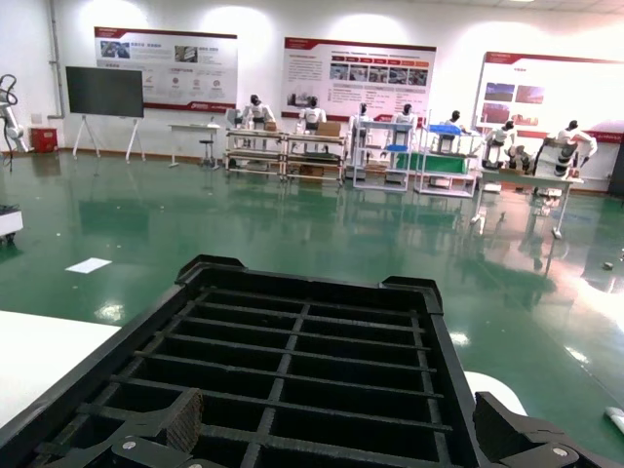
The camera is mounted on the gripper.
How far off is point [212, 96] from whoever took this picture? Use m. The depth is 6.41 metres.
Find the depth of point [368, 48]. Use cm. 608 centimetres, roughly.
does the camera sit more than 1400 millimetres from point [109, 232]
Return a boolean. True
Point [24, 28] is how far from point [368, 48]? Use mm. Estimated: 5427 millimetres.
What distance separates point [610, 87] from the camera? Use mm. Its depth is about 5769 millimetres.
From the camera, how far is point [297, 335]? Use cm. About 43 centimetres from the camera.
